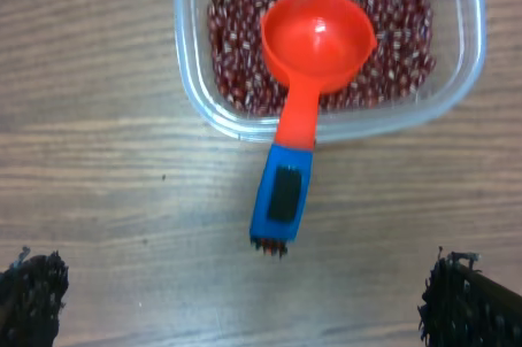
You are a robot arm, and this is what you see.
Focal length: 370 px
Which way and how far, horizontally and vertically, to line the fingers up with the scoop at pixel (317, 36)?
right: 0.043 m, then up: 0.032 m

Horizontal alignment with the blue handle at pixel (288, 171) requires moving which way, left or right?
right

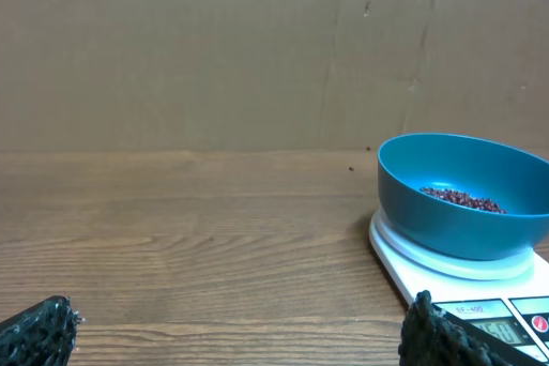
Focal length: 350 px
Which way and how far, horizontally and vertically, to line the fingers up with the display at pixel (498, 326)?
right: 0.202 m, then down: 0.142 m

Horizontal alignment with the scale at pixel (511, 293) requires moving which way, left or right?
right

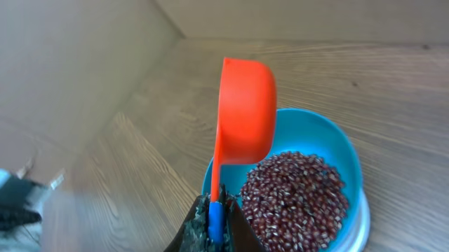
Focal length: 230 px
Which way and how far, horizontally and vertically, to line the fingers up with the scoop at pixel (247, 99)?
right: 0.011 m, then up: 0.040 m

Horizontal alignment with the blue bowl at pixel (307, 135) requires moving which way, left or right?
right

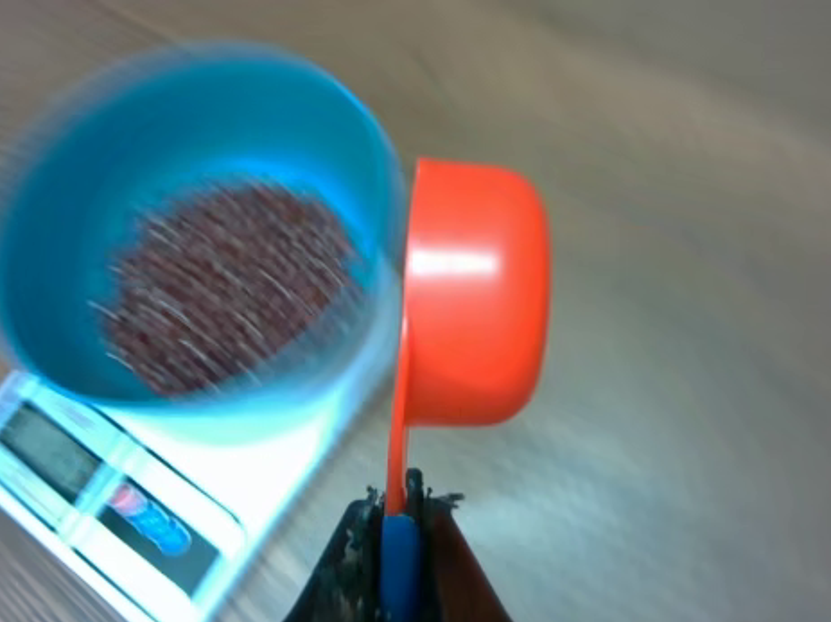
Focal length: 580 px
Which way and how far, horizontally and vertically, to line the fingers up with the scoop at pixel (478, 259)?
right: 0.011 m, then up: 0.038 m

Horizontal alignment with the blue bowl at pixel (201, 115) requires moving which way, left or right?
left

